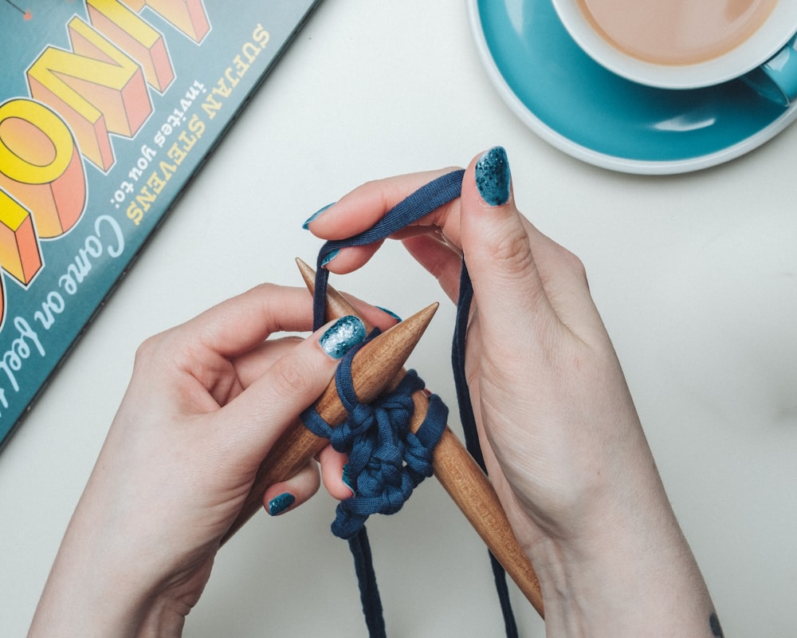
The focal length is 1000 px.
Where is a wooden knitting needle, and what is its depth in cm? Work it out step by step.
Position in the image: (459, 475)
Opposite edges: (296, 258), (542, 616)
Size in the image = √((542 - 296)² + (616 - 258)²) = 434 px
True size ≈ 15.5 cm
Distance from the camera = focal length × true size / size in the image = 1000 × 15.5 / 434 = 35.7 cm
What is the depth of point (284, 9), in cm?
43.9
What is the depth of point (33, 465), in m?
0.464
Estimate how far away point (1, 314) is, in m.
0.449
